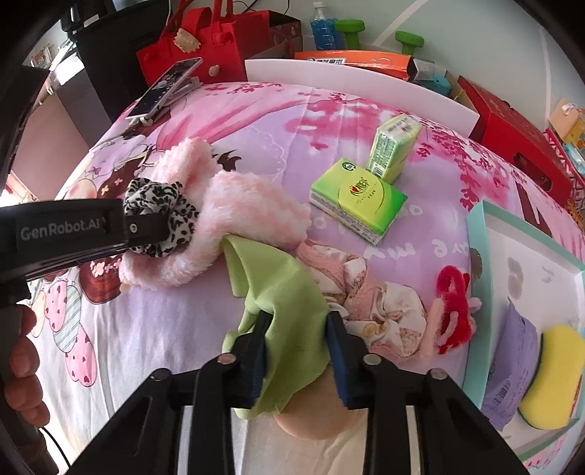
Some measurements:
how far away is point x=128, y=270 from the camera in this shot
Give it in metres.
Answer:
The depth is 0.134 m.
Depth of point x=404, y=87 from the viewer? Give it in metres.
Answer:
Around 0.239 m.
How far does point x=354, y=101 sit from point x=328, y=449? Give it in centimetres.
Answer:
Looks like 37.4 cm.
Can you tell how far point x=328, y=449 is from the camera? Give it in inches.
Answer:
Its depth is about 4.0 in.
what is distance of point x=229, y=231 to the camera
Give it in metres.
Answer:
That's 0.120 m.
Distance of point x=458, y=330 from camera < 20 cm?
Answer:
Yes.
